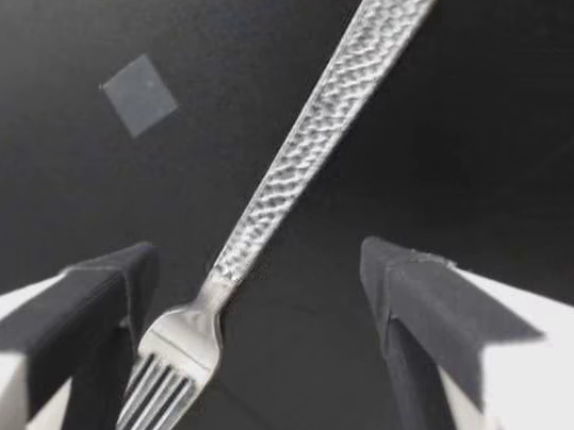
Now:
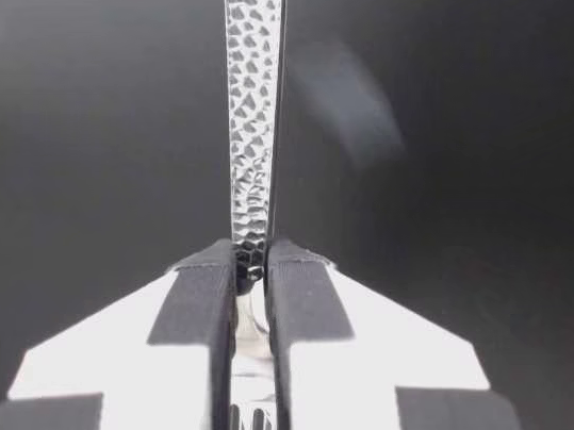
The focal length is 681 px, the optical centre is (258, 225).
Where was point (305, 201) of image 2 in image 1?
[81, 172]
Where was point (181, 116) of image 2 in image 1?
out of view
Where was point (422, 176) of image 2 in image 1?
[184, 115]
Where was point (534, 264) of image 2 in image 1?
[325, 184]
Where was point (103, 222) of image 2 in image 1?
out of view
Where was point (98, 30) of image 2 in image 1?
out of view
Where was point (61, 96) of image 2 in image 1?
out of view
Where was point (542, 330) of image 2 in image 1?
[354, 253]
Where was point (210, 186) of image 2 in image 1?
out of view
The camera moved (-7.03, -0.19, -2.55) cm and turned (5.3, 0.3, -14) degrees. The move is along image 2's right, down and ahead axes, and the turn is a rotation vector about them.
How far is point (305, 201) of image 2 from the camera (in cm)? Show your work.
In image 1: (81, 172)
Lens distortion: small
With the camera's turn undone = (81, 172) rotated by (-5.3, -0.3, 14) degrees = (89, 193)
Parallax in x = 89 - 305 = -216 px
Pixels from centre = 89 - 258 = -169 px
Depth = (focal length · move right - pixels from centre · move ahead) / parallax = (681 · (-7.03) - (-169) · (-2.55)) / (-216) = (-4787.43 - 430.95) / (-216) = -5218.38 / (-216) = 24.2 cm
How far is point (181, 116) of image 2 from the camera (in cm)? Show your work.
In image 1: out of view, so can't triangulate
Depth ≈ 25.2 cm
